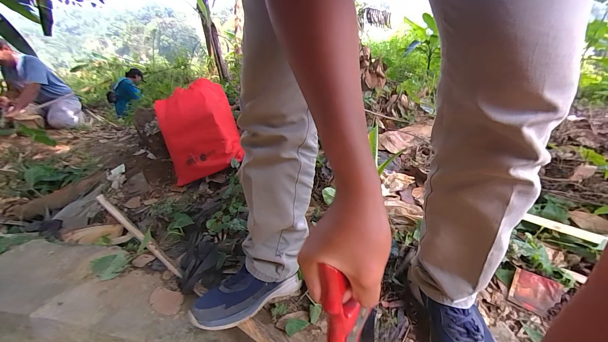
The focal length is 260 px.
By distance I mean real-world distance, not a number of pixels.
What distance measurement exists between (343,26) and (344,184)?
0.164m

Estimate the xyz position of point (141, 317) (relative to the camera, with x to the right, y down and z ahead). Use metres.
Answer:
(-0.394, 0.357, 0.620)

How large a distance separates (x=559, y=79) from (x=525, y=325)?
0.539 metres

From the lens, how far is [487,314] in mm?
573

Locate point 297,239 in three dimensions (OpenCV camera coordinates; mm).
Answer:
(-14, 160, 601)

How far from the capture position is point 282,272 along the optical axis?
0.574 metres

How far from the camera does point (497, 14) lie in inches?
11.34

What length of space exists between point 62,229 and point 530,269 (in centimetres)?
181.2

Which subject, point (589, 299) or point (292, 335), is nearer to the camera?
point (589, 299)

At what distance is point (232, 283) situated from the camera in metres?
0.571

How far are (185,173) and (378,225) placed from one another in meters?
1.201

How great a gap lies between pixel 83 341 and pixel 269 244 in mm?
522

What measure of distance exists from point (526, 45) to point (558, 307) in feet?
1.963

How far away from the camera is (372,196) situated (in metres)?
0.226

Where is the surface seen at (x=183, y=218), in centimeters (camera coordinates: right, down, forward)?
(-39.1, 15.4, 82.8)

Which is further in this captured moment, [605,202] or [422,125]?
[422,125]

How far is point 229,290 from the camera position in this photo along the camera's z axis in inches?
21.89

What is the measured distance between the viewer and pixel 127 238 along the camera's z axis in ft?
3.493

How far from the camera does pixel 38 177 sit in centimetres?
160.3

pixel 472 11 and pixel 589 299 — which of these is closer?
pixel 589 299

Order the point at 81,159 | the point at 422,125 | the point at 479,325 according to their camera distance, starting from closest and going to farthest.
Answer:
1. the point at 479,325
2. the point at 422,125
3. the point at 81,159

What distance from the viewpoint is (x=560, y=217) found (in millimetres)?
759

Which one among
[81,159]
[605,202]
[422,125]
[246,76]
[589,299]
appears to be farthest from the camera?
[81,159]
